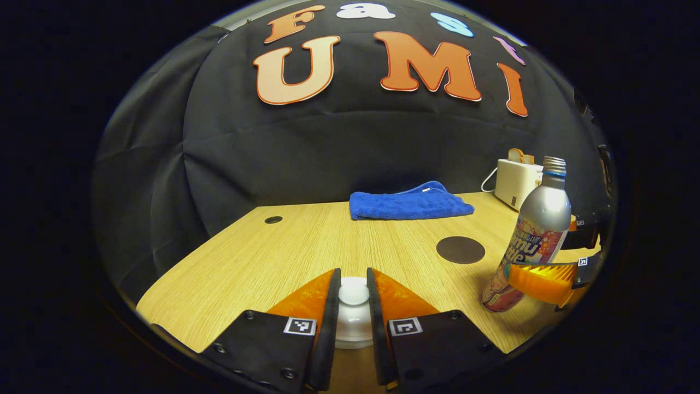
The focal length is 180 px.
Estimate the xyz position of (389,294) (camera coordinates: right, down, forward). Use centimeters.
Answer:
(2.6, 7.2, 10.1)

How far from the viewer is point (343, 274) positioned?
25.3 centimetres

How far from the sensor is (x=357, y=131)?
1.608ft

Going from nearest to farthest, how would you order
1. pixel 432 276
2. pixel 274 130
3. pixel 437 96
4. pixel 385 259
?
1. pixel 432 276
2. pixel 385 259
3. pixel 437 96
4. pixel 274 130

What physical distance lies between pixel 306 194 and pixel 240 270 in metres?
0.392

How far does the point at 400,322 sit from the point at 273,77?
708 millimetres

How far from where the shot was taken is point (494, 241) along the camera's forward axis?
0.863 feet

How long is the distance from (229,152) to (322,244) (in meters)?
0.497

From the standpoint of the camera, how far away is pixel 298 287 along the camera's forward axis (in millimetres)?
223

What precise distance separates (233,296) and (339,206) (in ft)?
1.491

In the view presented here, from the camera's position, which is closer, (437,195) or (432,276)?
(432,276)

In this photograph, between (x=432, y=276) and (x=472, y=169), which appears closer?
(x=432, y=276)

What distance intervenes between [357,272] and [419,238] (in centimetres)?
16.3

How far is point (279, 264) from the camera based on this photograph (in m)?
0.281

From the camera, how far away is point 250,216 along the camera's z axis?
53.5cm

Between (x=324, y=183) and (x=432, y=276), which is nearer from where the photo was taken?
(x=432, y=276)

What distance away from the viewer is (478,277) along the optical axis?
18.6cm

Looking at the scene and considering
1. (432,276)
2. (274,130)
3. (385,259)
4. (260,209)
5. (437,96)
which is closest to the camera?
(432,276)

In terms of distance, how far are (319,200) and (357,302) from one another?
53.4 cm

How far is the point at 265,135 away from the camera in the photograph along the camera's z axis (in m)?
0.498

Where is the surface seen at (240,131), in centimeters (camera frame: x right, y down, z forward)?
(-38.3, -27.4, 47.7)

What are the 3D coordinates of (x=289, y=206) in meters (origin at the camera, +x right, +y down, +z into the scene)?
(-0.227, 0.023, 0.619)

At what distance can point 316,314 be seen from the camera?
7.8 cm
